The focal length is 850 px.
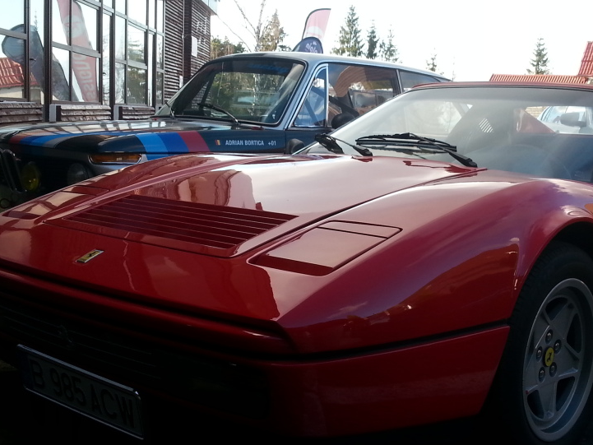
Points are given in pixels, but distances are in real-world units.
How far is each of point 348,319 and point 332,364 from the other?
11 cm

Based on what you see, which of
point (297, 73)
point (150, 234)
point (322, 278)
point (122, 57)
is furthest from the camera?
point (122, 57)

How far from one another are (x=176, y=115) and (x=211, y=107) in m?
0.29

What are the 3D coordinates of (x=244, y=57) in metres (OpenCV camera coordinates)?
(-0.39, -1.24, 6.45)

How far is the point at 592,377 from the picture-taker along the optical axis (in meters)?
2.79

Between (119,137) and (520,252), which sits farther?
(119,137)

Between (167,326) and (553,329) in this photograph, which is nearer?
(167,326)

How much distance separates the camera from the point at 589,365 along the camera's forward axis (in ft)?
9.14

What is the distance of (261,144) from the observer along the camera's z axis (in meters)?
5.69

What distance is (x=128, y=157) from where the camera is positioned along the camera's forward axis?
477cm

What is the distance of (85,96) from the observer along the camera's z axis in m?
13.7

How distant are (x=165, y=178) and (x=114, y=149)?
1715 mm

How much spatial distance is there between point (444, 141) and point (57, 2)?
1010cm

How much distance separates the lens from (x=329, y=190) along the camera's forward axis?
2.73 meters

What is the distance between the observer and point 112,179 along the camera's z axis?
3.23 metres

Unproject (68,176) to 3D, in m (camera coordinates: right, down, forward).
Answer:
(-1.24, -0.25, 4.75)

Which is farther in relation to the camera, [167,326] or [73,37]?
[73,37]

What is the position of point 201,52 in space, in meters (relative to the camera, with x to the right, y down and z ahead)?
(-2.63, -4.72, 23.76)

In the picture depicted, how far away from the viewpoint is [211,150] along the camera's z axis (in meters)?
5.33

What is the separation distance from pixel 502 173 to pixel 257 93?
11.2 feet

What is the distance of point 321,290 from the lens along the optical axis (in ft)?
6.71

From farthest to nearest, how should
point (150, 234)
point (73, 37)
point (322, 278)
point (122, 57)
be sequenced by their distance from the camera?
point (122, 57), point (73, 37), point (150, 234), point (322, 278)

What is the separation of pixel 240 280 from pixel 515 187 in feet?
3.22
